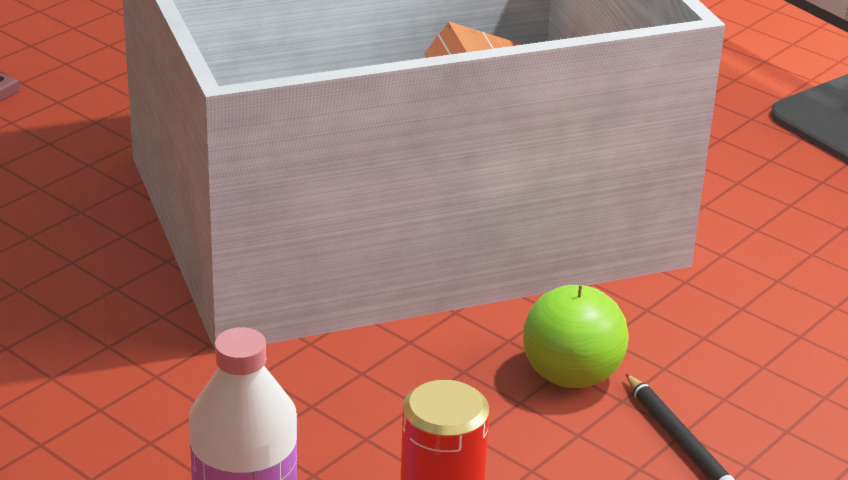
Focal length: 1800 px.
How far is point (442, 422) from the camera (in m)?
1.082
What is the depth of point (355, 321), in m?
1.383
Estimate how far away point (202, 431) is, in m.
1.075
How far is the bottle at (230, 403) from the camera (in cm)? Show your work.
Physical span: about 6.0 cm
Edge pixels: (193, 403), (292, 403)
Span in pixels = 292 - 193 = 99 px
Depth = focal length * physical span / span in pixels = 1800 * 6.0 / 99 = 109.1 cm
